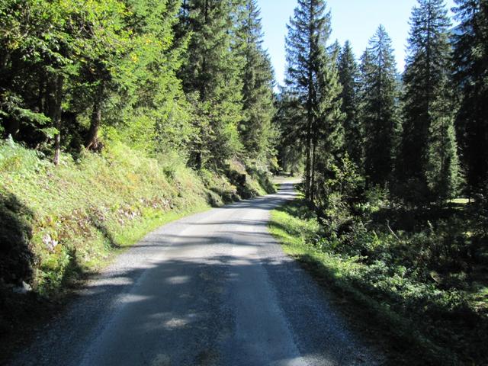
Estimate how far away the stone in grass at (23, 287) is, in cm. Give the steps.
Opposite edges: (13, 288), (32, 288)
Actual size ≈ 30.9 cm
Apparent size = 32 - 13 = 19 px
Focal length ≈ 340 px
Depth = focal length * actual size / apparent size = 340 * 30.9 / 19 = 552.9 cm
